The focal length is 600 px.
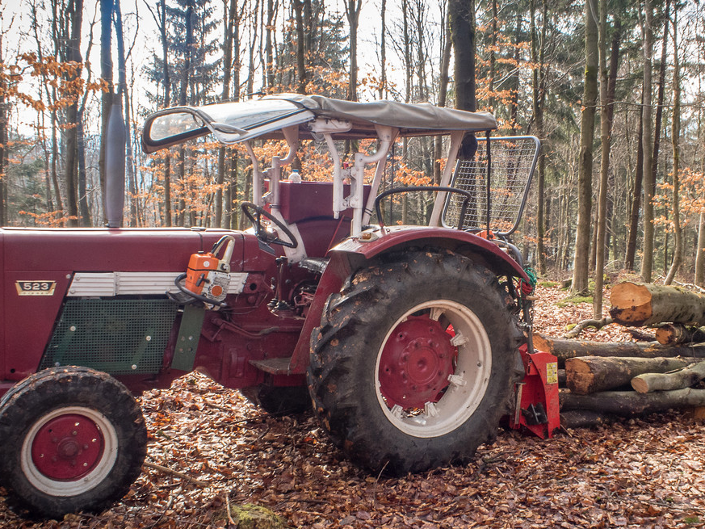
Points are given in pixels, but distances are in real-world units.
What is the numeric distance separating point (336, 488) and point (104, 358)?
158 cm

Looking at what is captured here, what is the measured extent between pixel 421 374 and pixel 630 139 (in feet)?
79.9

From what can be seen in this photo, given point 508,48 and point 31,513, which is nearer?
point 31,513

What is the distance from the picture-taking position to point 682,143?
83.6 feet

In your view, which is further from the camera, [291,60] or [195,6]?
[195,6]

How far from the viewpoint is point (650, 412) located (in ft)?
15.2

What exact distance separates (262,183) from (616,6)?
12.8 meters

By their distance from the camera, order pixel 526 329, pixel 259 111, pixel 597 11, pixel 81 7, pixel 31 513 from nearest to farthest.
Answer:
pixel 31 513 → pixel 259 111 → pixel 526 329 → pixel 597 11 → pixel 81 7

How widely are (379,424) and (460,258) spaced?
45.6 inches

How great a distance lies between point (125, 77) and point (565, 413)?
1652cm

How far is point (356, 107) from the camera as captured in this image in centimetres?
368

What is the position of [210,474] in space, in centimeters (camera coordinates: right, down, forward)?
(-88, 132, 377)

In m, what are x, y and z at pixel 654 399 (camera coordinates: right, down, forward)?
(2.41, 1.07, 4.56)

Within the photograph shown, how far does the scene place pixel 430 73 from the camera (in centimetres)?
2229

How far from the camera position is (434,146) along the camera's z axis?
247 inches

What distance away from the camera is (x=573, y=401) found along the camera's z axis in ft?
15.0

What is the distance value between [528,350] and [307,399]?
171 cm

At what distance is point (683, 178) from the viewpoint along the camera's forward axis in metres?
16.1

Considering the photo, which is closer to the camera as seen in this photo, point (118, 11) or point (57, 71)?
point (57, 71)

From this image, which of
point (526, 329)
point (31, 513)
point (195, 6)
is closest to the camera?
point (31, 513)

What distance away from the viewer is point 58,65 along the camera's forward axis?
28.0ft

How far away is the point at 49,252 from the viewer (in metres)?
3.57

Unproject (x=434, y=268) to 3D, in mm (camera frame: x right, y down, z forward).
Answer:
(511, 29, 3670)
